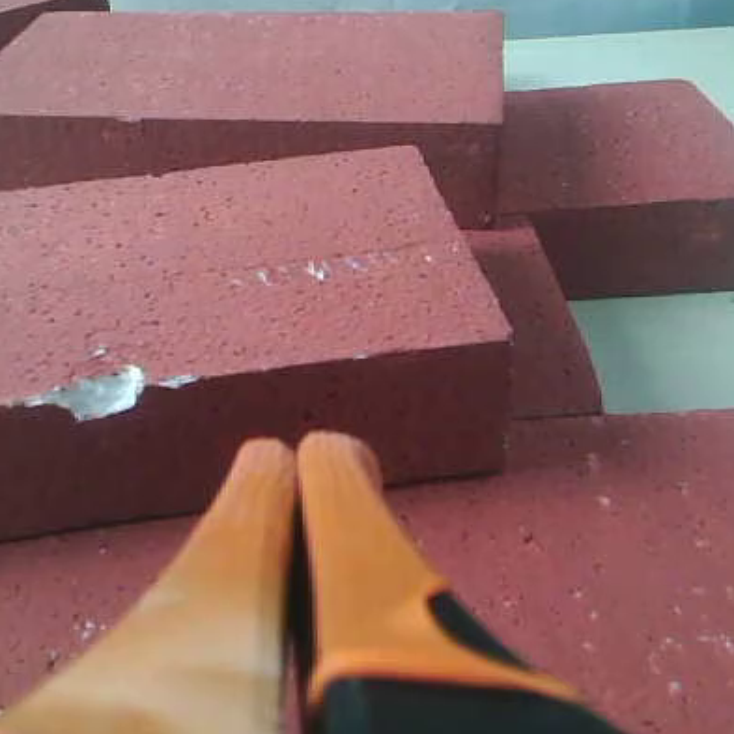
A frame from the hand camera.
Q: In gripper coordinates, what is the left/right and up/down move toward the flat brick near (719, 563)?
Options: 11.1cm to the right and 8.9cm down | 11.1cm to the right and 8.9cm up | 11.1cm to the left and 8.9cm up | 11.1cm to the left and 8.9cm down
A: 11.1cm to the right and 8.9cm down
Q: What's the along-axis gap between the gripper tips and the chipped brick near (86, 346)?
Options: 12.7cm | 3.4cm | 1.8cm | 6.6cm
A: 12.7cm
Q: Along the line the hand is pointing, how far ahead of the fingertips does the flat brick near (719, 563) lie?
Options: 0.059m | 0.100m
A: 0.100m
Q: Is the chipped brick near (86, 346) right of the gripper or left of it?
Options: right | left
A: left
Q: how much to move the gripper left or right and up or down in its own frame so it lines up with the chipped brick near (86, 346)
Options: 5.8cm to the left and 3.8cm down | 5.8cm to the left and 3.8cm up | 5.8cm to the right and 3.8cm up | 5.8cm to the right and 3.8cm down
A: 5.8cm to the left and 3.8cm down
